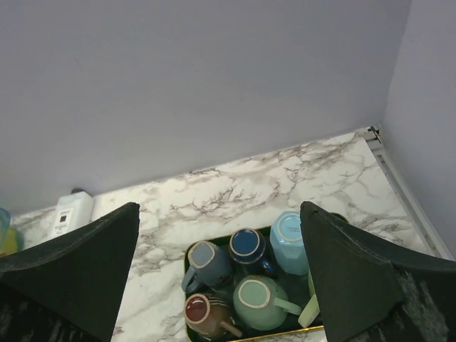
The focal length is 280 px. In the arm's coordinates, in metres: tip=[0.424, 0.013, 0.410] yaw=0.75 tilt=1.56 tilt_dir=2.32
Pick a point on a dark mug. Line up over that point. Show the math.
Dark mug: at (247, 244)
Spot straight below the gripper: (285, 333)
Error right in the picture ≈ -0.040 m
Error up in the picture ≈ 0.120 m
Picture right, in the arm's axes = (cos(yaw), sin(yaw)) = (cos(0.75), sin(0.75)) = (0.732, 0.682)
Picture up, in the arm's axes = (-sin(yaw), cos(yaw)) = (-0.682, 0.732)
Move = error right × picture right + error up × picture up = -0.040 × (0.732, 0.682) + 0.120 × (-0.682, 0.732) = (-0.111, 0.061) m
New position = tip + move = (0.424, 0.013) + (-0.111, 0.061) = (0.313, 0.074) m
Distance to move = √((-0.111)² + 0.061²) = 0.127 m
Already lined up (within 0.02 m)? 0.127 ≥ 0.02, so no
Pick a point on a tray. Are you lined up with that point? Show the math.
Tray: at (295, 285)
Spot straight below the gripper: (285, 333)
Error right in the picture ≈ 0.025 m
Error up in the picture ≈ 0.074 m
Picture right, in the arm's axes = (cos(yaw), sin(yaw)) = (cos(0.75), sin(0.75)) = (0.732, 0.682)
Picture up, in the arm's axes = (-sin(yaw), cos(yaw)) = (-0.682, 0.732)
Move = error right × picture right + error up × picture up = 0.025 × (0.732, 0.682) + 0.074 × (-0.682, 0.732) = (-0.032, 0.071) m
New position = tip + move = (0.424, 0.013) + (-0.032, 0.071) = (0.392, 0.084) m
Distance to move = √((-0.032)² + 0.071²) = 0.078 m
Lined up (within 0.02 m)? 0.078 ≥ 0.02, so no
